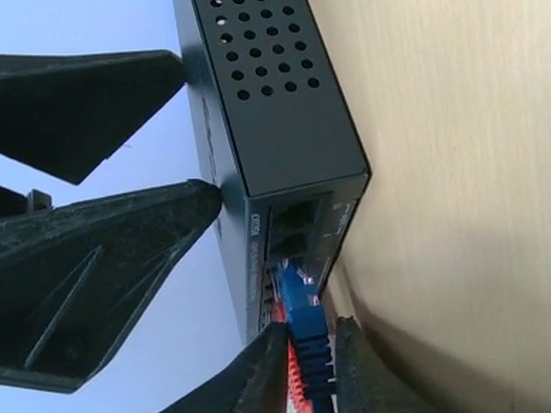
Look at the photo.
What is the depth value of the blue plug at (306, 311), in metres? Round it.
The blue plug at (306, 311) has a depth from the camera of 0.14 m.
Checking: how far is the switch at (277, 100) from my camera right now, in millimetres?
Looking through the camera, the switch at (277, 100) is about 120 mm away.
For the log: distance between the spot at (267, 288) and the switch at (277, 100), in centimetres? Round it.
The segment joining the spot at (267, 288) and the switch at (277, 100) has a length of 6 cm.
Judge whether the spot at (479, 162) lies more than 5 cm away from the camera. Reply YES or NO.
YES
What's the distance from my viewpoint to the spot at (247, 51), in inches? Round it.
The range from the camera to the spot at (247, 51) is 5 in.
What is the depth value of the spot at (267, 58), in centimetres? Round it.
Looking through the camera, the spot at (267, 58) is about 12 cm away.
